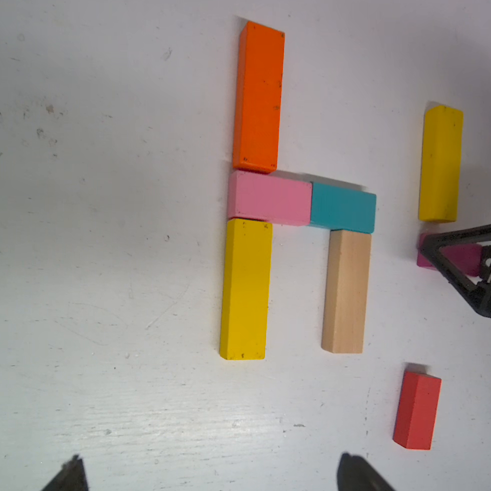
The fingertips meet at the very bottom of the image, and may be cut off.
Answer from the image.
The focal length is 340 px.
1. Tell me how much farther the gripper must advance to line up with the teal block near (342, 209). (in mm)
Approx. 184 mm.
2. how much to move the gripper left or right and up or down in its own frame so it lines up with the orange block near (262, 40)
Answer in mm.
Right: 28 mm and up: 122 mm.
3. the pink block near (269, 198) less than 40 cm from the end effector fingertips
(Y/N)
Y.
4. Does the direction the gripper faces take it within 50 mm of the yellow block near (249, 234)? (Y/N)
Y.
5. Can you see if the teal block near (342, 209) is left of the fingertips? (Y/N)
N.
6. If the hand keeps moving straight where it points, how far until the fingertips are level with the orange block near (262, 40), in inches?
Approx. 8.1 in.
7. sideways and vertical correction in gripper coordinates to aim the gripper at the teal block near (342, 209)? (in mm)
Right: 91 mm and up: 21 mm.
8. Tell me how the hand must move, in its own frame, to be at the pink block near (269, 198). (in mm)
Right: 34 mm, up: 33 mm and forward: 166 mm.
